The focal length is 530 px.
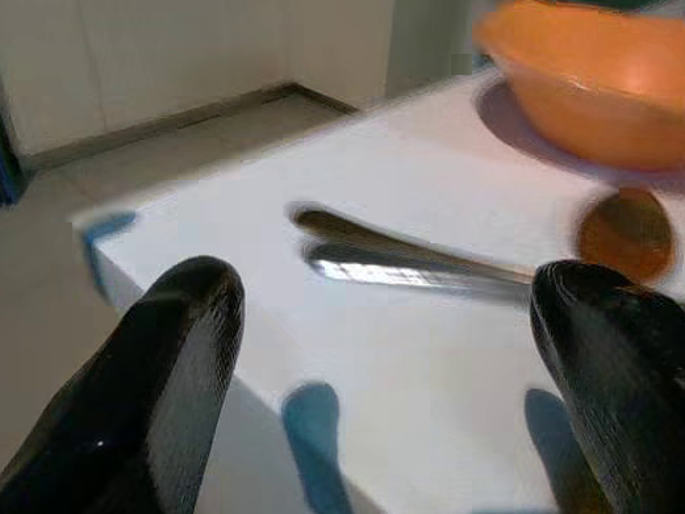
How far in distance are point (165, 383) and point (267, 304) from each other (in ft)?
0.387

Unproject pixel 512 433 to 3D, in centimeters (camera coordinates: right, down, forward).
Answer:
(4.6, 4.8, 14.6)

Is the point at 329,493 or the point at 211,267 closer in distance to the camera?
the point at 211,267

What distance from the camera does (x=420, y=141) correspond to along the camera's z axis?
29.9cm

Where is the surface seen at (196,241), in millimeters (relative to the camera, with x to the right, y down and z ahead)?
(-58, -6, 211)

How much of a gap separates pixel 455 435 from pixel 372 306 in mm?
54

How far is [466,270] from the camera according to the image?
0.202 metres

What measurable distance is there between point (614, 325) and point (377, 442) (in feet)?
0.279

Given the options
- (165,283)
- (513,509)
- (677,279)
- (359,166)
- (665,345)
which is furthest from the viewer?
(359,166)

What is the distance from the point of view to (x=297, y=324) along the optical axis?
0.176m

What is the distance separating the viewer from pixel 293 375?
160 millimetres

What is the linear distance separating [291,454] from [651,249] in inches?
6.41

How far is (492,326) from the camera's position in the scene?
0.178m

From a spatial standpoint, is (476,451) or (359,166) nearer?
(476,451)

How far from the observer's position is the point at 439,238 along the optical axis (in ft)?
0.716

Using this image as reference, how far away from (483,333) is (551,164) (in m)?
0.147

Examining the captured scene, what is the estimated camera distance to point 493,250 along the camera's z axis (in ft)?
0.700

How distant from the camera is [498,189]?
10.12 inches

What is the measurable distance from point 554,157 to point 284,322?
0.194 meters

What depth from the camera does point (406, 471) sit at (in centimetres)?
13.8

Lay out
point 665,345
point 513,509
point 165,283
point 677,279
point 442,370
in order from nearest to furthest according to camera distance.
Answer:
point 665,345, point 165,283, point 513,509, point 442,370, point 677,279

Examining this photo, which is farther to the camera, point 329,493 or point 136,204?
point 136,204

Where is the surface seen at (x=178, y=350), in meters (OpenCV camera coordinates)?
(-0.022, 0.012, 0.071)
